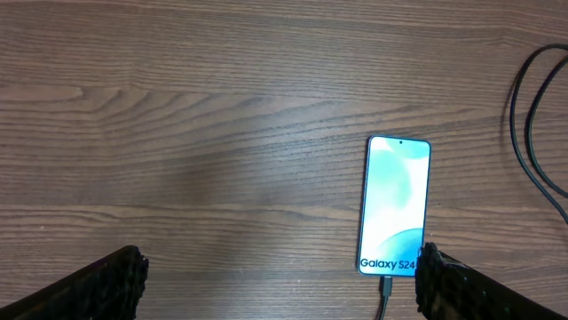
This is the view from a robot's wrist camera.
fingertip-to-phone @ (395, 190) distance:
26.7 cm.
